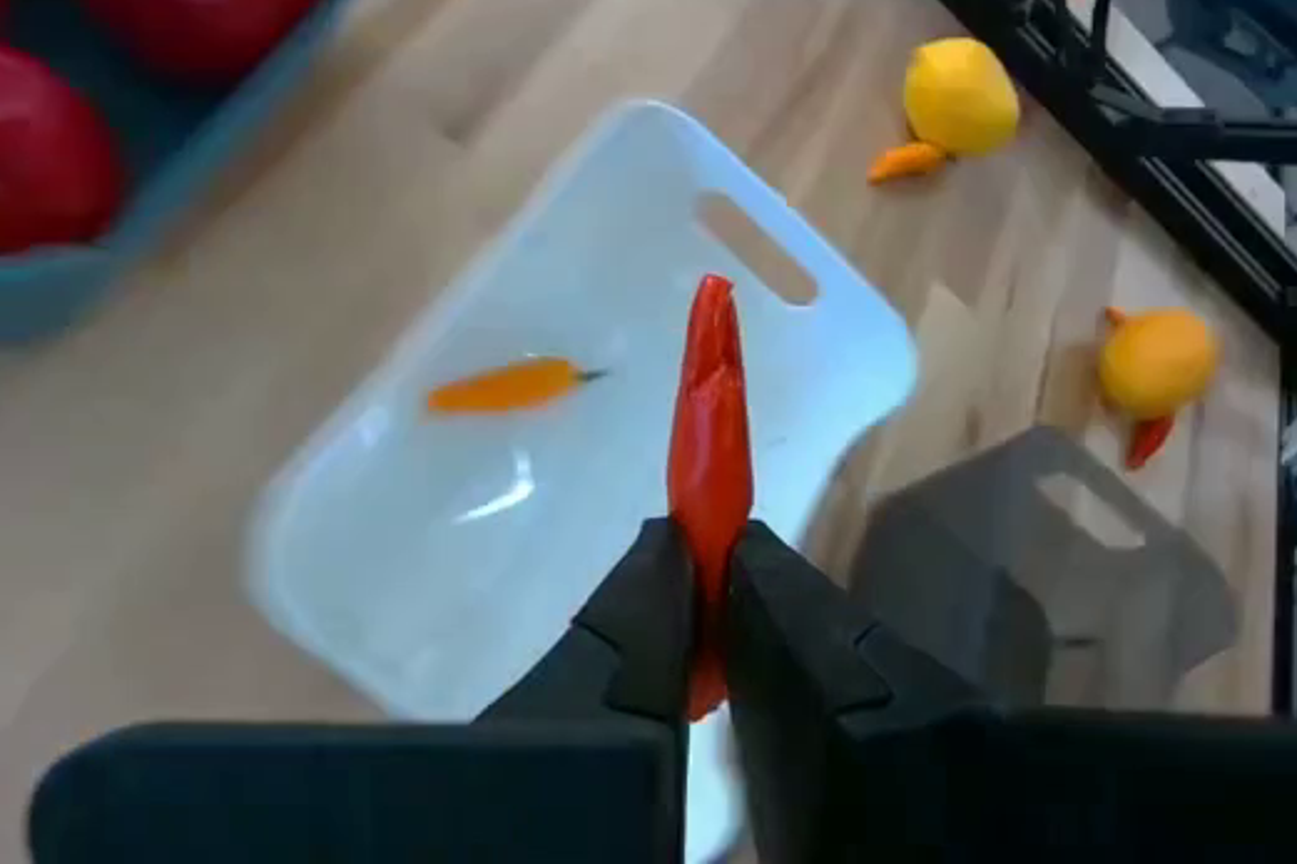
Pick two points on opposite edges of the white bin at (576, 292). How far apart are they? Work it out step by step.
Actual span ~ 20.6 cm
Opposite edges: (369, 694), (800, 217)
Apparent span = sqrt((800 - 369)**2 + (694 - 217)**2) = 643 px
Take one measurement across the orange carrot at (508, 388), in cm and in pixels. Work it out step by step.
Actual span ~ 5.8 cm
Opposite edges: (430, 408), (582, 370)
Apparent span = sqrt((582 - 430)**2 + (408 - 370)**2) = 157 px
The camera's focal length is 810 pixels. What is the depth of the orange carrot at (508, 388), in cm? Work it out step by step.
Depth = focal length * actual span / apparent span = 810 * 5.8 / 157 = 29.9 cm
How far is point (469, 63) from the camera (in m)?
0.328
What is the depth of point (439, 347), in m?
0.283
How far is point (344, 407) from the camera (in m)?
0.266
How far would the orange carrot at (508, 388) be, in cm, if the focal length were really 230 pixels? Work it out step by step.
Depth = focal length * actual span / apparent span = 230 * 5.8 / 157 = 8.5 cm
